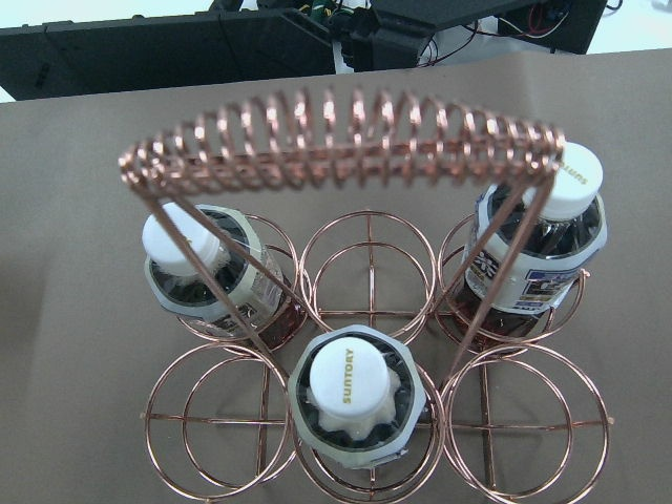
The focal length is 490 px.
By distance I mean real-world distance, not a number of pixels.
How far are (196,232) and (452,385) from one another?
0.20 m

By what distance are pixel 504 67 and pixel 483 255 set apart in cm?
30.4

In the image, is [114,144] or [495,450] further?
[114,144]

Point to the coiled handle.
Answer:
(347, 138)

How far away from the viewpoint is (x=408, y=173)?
4.07 inches

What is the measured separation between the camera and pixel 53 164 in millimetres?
495

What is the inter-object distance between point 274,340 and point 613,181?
1.076 ft

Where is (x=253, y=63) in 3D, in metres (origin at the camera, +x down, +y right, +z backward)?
(-0.206, -0.089, -0.526)

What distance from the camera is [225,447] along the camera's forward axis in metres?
0.39

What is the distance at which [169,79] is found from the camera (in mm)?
548

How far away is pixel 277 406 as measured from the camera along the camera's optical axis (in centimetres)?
39.3

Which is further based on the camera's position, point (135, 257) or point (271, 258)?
point (135, 257)

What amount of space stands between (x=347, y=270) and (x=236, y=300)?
192 mm

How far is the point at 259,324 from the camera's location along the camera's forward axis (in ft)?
0.96

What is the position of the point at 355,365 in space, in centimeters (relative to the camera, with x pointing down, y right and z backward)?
(4.2, 0.7, -18.4)

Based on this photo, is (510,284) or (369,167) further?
(510,284)

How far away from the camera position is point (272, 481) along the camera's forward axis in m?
0.38

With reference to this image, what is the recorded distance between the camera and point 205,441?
39.0 cm
